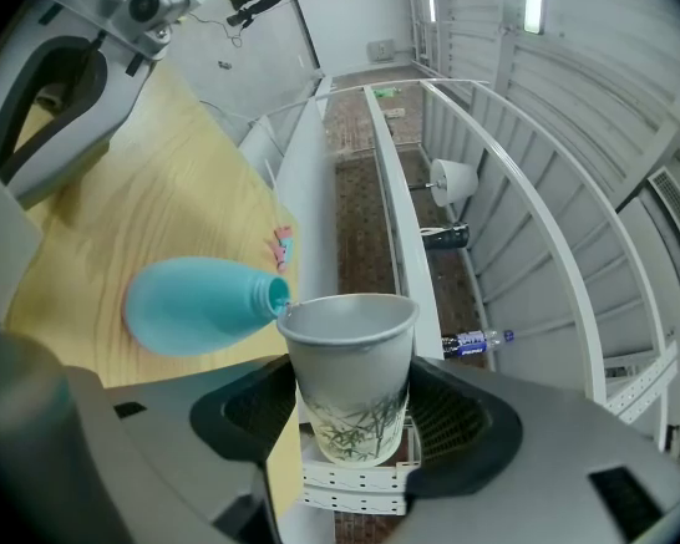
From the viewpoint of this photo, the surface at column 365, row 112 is 205.2 centimetres away.
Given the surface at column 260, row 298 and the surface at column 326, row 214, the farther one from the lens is the surface at column 326, row 214.
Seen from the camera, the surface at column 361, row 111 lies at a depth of 210.1 centimetres.
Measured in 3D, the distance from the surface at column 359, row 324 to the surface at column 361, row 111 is 301.7 centimetres.
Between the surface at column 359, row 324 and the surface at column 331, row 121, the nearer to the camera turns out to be the surface at column 359, row 324.
